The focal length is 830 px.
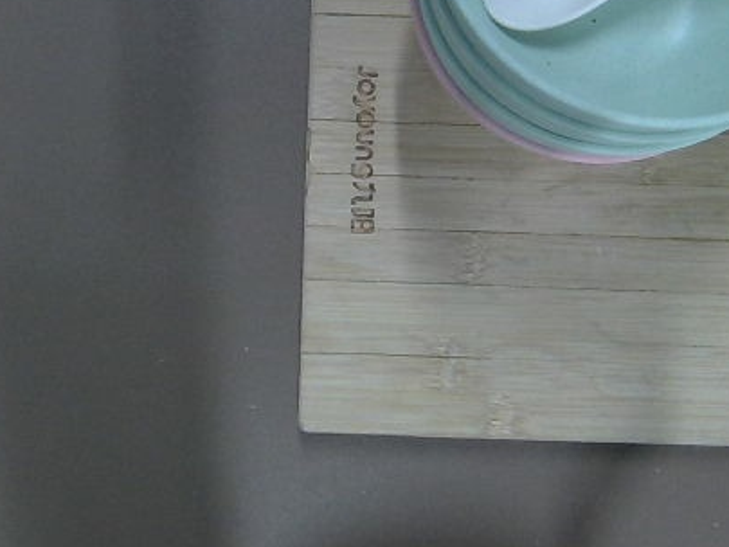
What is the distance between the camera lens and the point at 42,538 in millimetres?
355

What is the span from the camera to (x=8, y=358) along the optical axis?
1.153ft

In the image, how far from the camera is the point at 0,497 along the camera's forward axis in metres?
0.353

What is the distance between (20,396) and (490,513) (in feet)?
0.687

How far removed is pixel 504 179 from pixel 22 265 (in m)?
0.211

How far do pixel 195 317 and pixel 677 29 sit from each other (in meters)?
0.220

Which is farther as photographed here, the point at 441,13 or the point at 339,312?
the point at 339,312

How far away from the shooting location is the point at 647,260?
14.33 inches

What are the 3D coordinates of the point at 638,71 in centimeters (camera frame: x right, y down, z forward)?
(9.5, -7.1, 29.7)

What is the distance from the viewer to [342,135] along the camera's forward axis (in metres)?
0.353

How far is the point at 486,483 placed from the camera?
369 mm

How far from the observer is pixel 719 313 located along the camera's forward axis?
367 millimetres

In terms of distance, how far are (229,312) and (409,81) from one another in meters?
0.126

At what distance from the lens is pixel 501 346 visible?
360mm

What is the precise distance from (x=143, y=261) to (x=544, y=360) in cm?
17.7

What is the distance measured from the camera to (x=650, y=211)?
0.364 metres

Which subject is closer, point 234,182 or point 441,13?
point 441,13

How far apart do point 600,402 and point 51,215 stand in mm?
249

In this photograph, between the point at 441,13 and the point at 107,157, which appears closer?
the point at 441,13

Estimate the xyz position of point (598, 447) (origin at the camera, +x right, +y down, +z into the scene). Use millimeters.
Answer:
(100, 75, 373)

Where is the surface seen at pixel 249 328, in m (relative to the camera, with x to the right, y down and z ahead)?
(-0.050, 0.024, 0.359)
